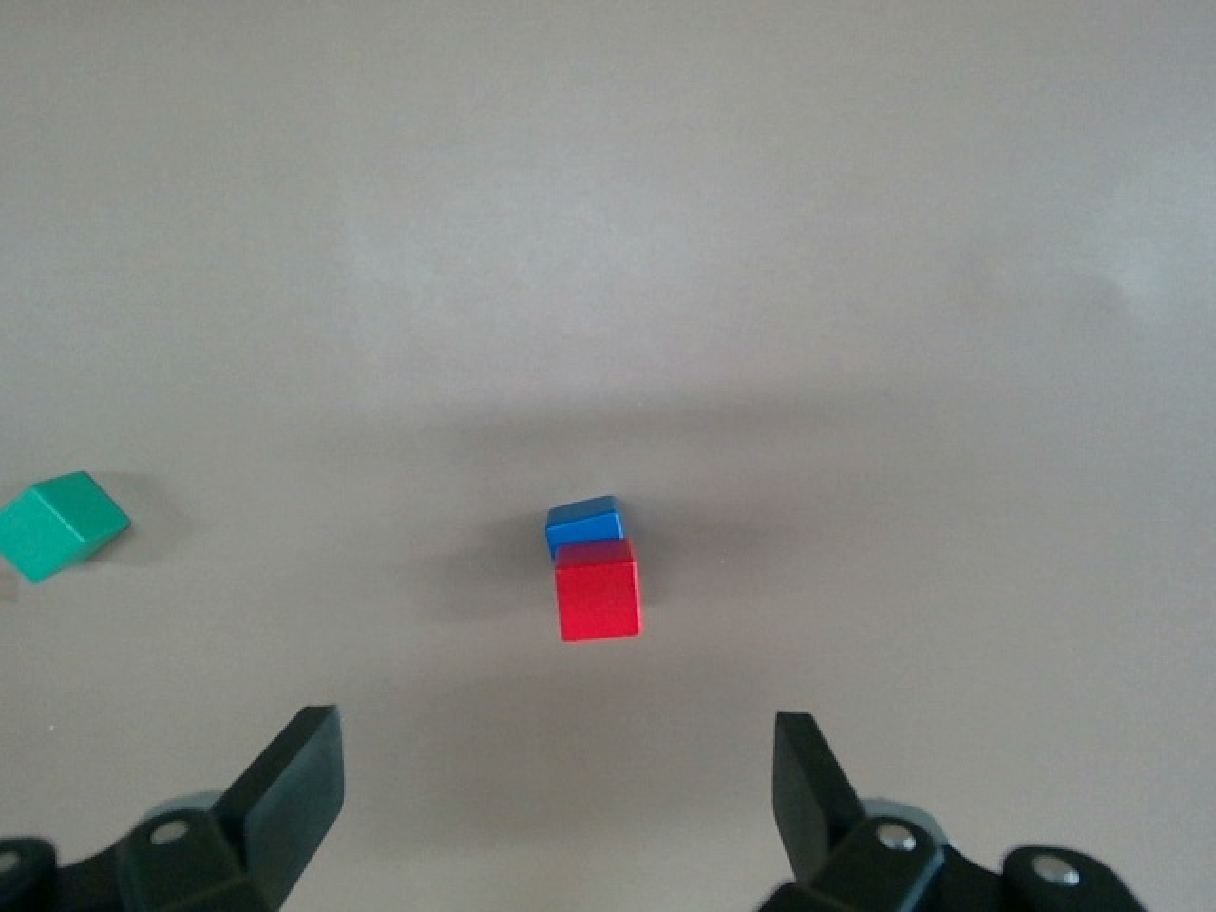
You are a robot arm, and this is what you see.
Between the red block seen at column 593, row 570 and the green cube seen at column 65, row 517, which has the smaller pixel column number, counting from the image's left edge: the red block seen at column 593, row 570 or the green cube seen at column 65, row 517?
the green cube
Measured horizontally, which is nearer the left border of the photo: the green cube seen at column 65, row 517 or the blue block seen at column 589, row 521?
the green cube
